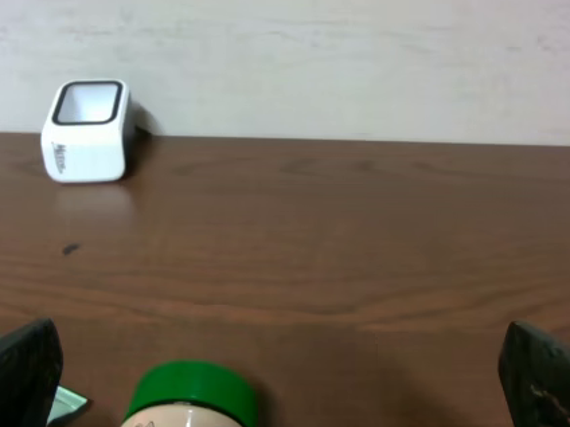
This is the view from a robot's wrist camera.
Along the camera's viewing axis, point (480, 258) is 39.9 centimetres out.
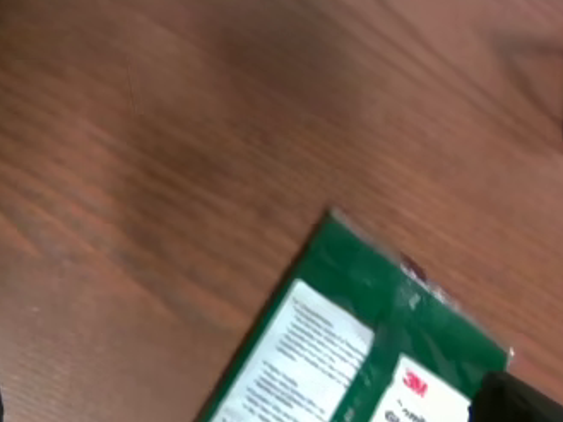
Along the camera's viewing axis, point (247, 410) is 26.9 centimetres out.
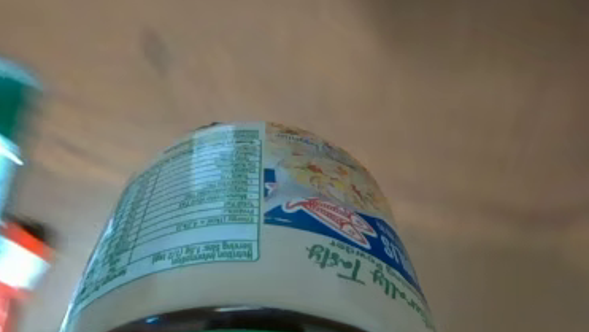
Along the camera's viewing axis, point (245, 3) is 30.4 centimetres out.
